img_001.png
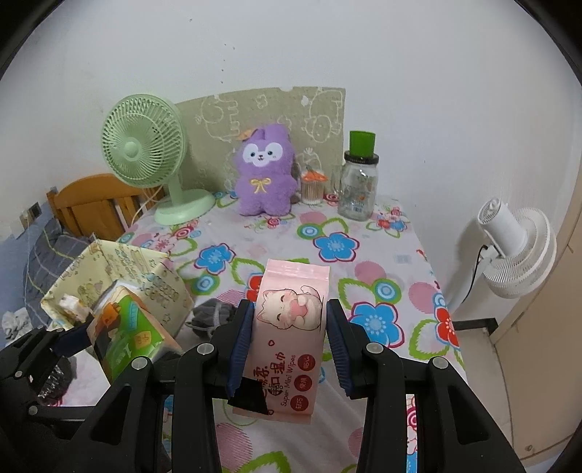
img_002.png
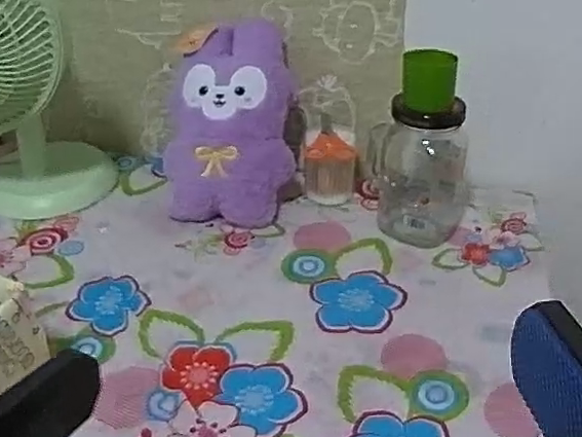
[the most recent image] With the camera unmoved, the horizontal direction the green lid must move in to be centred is left.
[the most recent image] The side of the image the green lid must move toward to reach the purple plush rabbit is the left.
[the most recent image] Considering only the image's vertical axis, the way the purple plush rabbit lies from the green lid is down.
